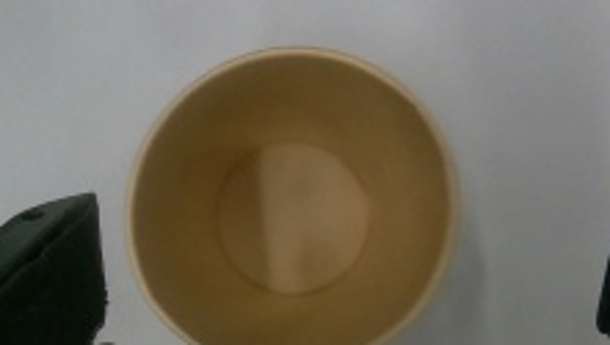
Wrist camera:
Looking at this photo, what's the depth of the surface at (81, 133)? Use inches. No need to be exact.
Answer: 9 in from the camera.
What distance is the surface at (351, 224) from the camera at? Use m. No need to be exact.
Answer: Looks like 0.21 m.
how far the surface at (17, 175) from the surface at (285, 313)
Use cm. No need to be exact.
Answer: Approximately 11 cm.
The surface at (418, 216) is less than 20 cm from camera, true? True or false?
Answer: true
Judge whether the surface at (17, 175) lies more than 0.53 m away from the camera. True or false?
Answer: false
